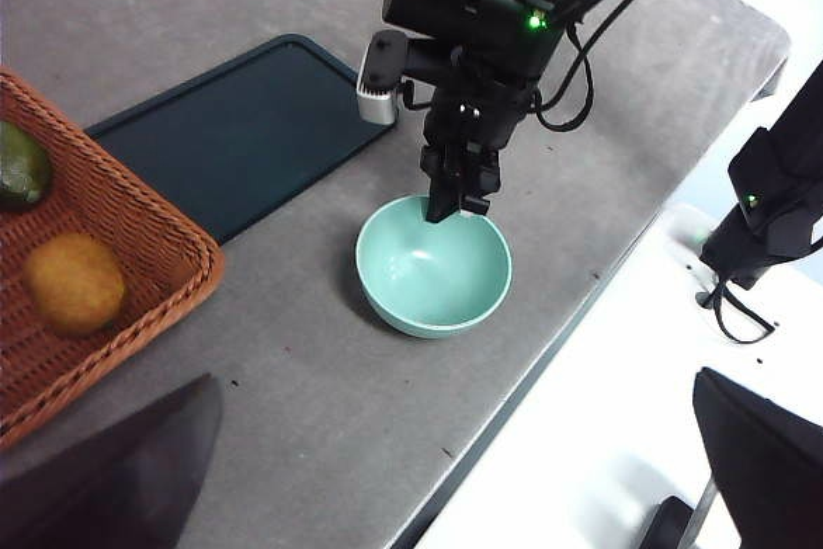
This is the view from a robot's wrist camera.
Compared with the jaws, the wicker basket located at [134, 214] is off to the left.
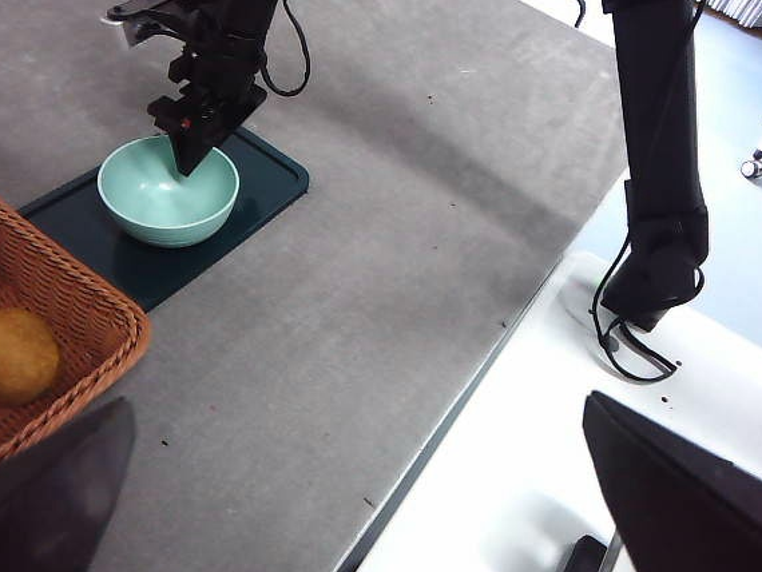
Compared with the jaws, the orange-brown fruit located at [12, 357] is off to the left.
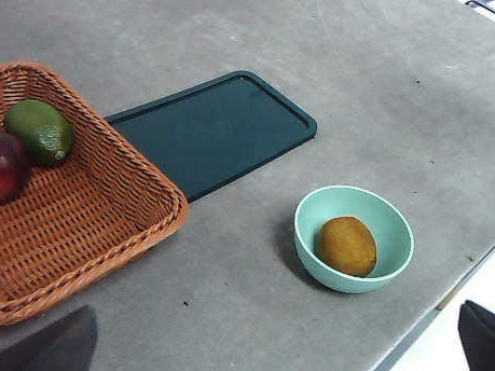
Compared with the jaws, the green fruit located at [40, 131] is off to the left.
